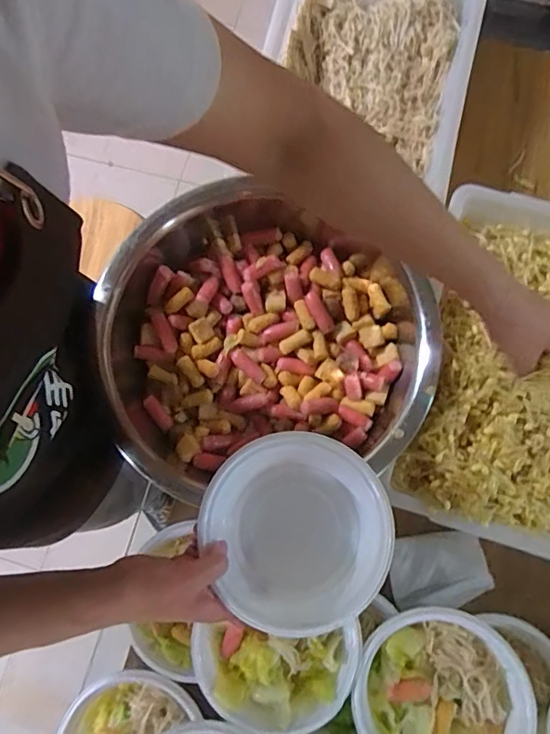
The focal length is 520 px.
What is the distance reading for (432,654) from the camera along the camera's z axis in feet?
1.697

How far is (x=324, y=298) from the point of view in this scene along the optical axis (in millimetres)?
654

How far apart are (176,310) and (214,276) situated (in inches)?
2.71

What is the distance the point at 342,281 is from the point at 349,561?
1.079ft

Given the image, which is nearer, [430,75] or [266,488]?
[266,488]

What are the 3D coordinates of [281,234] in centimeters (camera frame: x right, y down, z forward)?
(0.8, -17.0, 66.7)

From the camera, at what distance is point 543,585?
0.650 metres

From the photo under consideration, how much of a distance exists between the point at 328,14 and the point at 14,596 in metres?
0.805

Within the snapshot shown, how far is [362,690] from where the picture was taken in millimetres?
519

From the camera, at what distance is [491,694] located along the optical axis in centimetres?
50.3

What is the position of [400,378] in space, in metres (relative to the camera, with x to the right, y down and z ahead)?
(0.148, 0.014, 0.609)

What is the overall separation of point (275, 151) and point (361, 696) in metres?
0.511

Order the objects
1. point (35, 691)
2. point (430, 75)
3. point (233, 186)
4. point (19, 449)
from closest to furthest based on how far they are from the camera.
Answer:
point (19, 449)
point (233, 186)
point (430, 75)
point (35, 691)

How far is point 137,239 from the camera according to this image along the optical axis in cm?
59.5

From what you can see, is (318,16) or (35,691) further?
(35,691)

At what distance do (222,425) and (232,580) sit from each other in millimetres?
219

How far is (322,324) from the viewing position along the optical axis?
635mm

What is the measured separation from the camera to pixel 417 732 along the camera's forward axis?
0.503 m

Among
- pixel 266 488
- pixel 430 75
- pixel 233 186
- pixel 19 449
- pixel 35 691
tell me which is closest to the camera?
pixel 19 449

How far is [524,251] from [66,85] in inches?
21.78

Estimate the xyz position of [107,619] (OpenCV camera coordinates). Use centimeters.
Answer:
(-12.8, 19.3, 39.6)

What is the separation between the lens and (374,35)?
2.377 feet

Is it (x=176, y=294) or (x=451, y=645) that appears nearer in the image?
(x=451, y=645)
